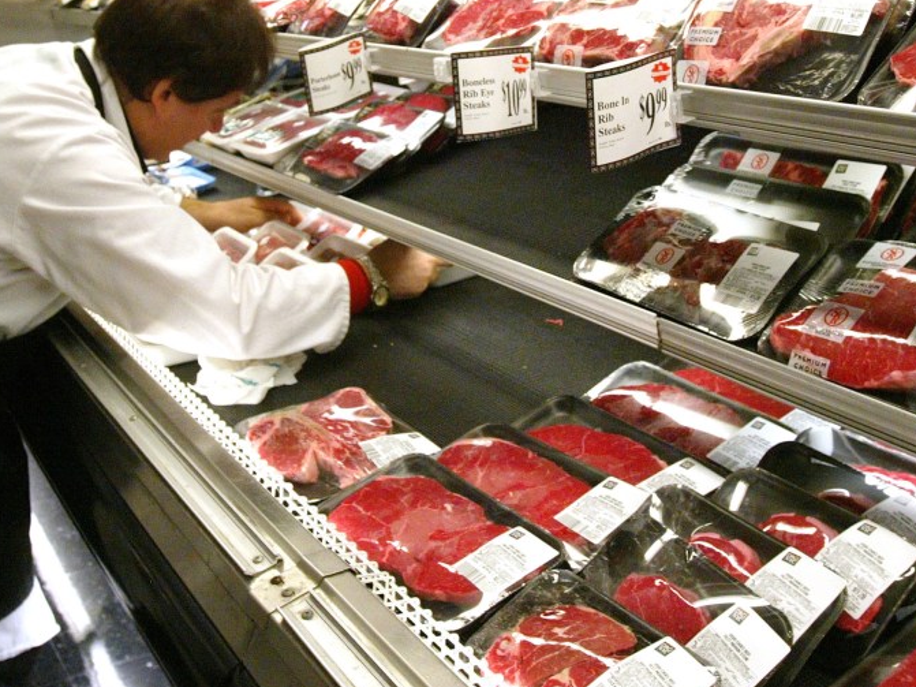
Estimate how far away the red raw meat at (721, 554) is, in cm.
144.2
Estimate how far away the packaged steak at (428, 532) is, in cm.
153.7
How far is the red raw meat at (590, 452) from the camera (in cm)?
177.2
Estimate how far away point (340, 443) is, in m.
1.87
